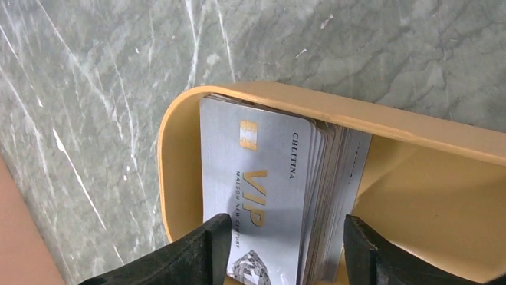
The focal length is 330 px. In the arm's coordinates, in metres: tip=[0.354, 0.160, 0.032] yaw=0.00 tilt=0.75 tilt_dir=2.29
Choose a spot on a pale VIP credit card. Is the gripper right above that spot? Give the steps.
Pale VIP credit card: at (256, 140)
Going straight down, the gripper lands at: (286, 224)
Gap right in the image: about -0.006 m
Gap up in the image: about 0.040 m
Image right, in the arm's axes = (cos(yaw), sin(yaw)) = (cos(0.00), sin(0.00)) = (1.000, 0.000)
Image up, in the arm's axes = (-sin(yaw), cos(yaw)) = (0.000, 1.000)
Move = gap right * image right + gap up * image up = -0.006 * (1.000, 0.000) + 0.040 * (0.000, 1.000) = (-0.006, 0.040) m
New position = tip + move = (0.354, 0.160) + (-0.006, 0.040) = (0.348, 0.200) m
Length of the move = sqrt((-0.006)^2 + 0.040^2) = 0.040 m
Lined up (within 0.02 m)? 0.040 >= 0.02, so no
